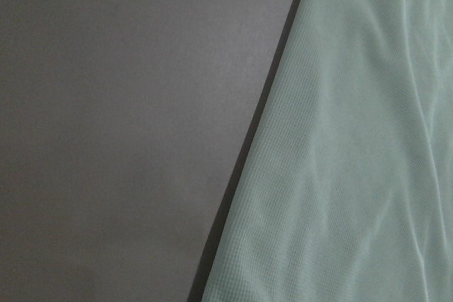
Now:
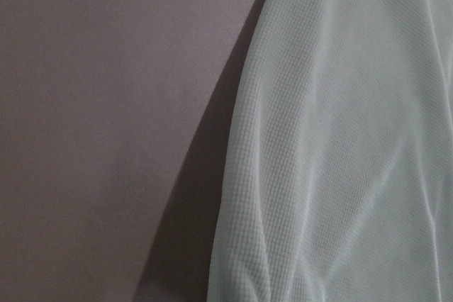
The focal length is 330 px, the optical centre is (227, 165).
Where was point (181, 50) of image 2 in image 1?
[208, 145]
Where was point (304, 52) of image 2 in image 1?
[306, 131]
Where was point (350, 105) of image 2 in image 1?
[346, 168]
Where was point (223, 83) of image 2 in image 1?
[241, 166]
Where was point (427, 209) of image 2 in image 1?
[417, 249]
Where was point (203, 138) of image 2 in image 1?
[227, 214]
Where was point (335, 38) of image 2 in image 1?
[331, 113]
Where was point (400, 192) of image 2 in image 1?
[392, 237]
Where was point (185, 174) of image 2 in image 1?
[214, 246]
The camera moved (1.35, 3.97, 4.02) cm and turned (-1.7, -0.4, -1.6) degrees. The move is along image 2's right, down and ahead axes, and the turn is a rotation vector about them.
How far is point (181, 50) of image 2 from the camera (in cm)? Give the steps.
Same point in image 1: (208, 145)
Lens distortion: small
Without the rotation = (208, 145) rotated by (1.7, 0.4, 1.6) degrees = (211, 135)
Disparity in y = 135 - 50 = 85 px
Pixels from centre = 135 - 165 = -30 px
Depth = (focal length * move down - pixels from centre * move ahead) / disparity = (330 * 3.97 - (-30) * 4.02) / 85 = (1310.1 - (-120.6)) / 85 = 1430.7 / 85 = 16.8 cm
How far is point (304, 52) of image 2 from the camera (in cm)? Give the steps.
Same point in image 1: (306, 131)
Lens distortion: small
Without the rotation = (306, 131) rotated by (1.7, 0.4, 1.6) degrees = (310, 123)
Disparity in y = 123 - 52 = 71 px
Pixels from centre = 123 - 165 = -42 px
Depth = (focal length * move down - pixels from centre * move ahead) / disparity = (330 * 3.97 - (-42) * 4.02) / 71 = (1310.1 - (-168.84)) / 71 = 1478.94 / 71 = 20.8 cm
